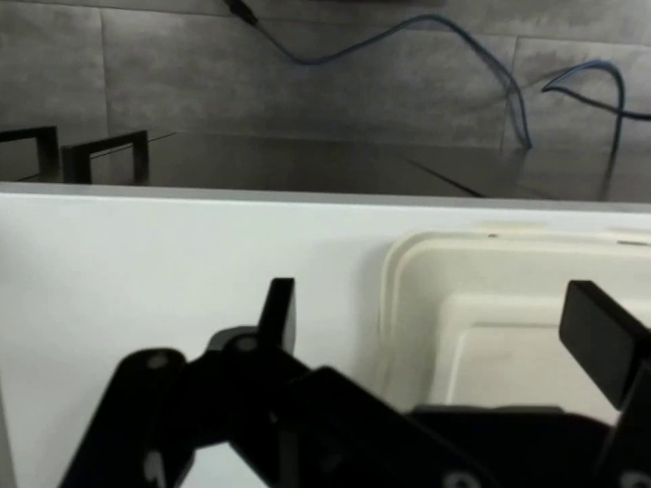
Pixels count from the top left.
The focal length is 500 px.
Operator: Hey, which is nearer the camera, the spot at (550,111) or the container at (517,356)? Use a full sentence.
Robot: Comparing the spot at (550,111) and the container at (517,356), the smaller distance from the camera belongs to the container at (517,356).
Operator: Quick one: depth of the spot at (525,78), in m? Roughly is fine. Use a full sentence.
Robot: The z-distance from the camera to the spot at (525,78) is 1.10 m.
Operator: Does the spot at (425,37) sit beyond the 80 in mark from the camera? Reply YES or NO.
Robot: NO.
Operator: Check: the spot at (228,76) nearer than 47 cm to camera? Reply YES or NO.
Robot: NO.
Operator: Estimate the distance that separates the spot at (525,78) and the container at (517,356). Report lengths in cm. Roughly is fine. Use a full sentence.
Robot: The real-world distance between the spot at (525,78) and the container at (517,356) is approximately 98 cm.
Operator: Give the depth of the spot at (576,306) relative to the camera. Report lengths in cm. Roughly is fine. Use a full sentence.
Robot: In camera coordinates, the spot at (576,306) has a depth of 15 cm.
